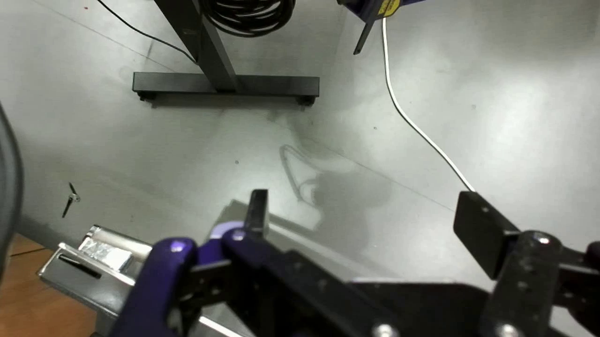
1. depth of point (x=350, y=33)
Answer in cm.
118.4 cm
2. what is distance of point (x=423, y=85) to the camera
Answer in cm.
118.5 cm
3. Please compute the straight-line distance between the pale grey floor at (x=211, y=140) and point (x=350, y=33). Answer in cm.
60.0 cm
4. Tell me the distance from the viewpoint to point (x=116, y=219). Answer in cm.
108.9 cm
5. the camera and the pale grey floor at (x=211, y=140) more than 200 cm apart? True or false?
false
